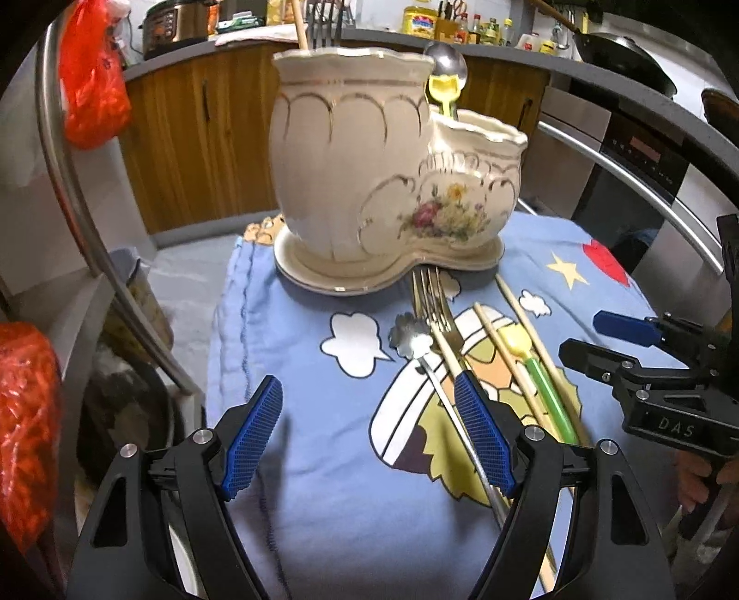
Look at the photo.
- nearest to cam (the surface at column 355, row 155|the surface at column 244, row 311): the surface at column 355, row 155
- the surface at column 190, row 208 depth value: 89.7 cm
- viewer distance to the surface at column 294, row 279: 17.3 cm
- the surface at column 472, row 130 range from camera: 13.1 cm
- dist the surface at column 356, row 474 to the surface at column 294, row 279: 11.9 cm
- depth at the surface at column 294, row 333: 17.1 cm
